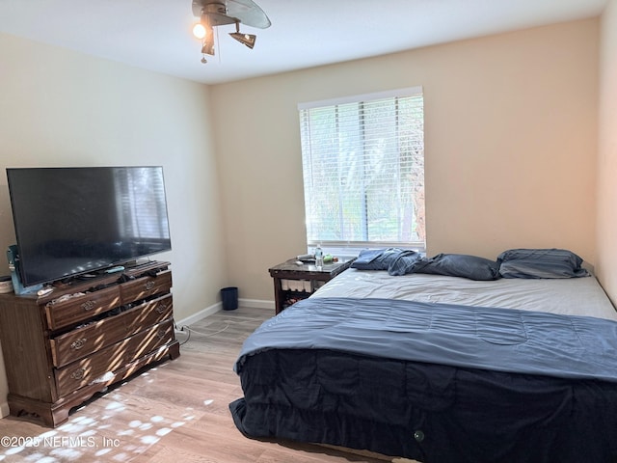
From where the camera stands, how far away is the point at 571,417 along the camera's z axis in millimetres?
1603

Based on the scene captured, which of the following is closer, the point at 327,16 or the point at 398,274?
the point at 327,16

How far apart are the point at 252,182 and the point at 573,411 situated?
12.0 ft

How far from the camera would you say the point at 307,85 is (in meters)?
4.14

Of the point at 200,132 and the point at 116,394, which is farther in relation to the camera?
the point at 200,132

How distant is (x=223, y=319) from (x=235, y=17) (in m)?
3.11

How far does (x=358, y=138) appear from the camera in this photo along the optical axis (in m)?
4.00

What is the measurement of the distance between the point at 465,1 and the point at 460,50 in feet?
2.98

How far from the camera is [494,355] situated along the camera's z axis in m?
1.82

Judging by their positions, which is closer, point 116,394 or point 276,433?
point 276,433

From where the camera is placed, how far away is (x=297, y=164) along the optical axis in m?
4.32

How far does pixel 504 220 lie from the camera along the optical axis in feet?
11.5

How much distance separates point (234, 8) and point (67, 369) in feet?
7.90

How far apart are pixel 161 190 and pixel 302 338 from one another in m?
2.12

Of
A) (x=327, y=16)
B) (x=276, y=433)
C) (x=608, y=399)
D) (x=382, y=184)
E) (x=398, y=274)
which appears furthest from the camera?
(x=382, y=184)

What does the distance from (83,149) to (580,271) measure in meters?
4.00

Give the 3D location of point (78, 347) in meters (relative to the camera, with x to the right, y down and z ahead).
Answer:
(-1.51, 0.76, 2.65)

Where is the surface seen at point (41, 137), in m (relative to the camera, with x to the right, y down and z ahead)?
(-1.93, -0.68, 2.91)

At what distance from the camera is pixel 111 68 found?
135 inches

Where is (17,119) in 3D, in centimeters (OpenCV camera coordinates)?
(-200, -77, 277)

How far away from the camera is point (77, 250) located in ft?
9.22

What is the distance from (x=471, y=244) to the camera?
3.64 metres

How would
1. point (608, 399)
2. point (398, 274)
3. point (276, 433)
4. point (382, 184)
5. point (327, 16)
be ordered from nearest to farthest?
point (608, 399) < point (276, 433) < point (327, 16) < point (398, 274) < point (382, 184)
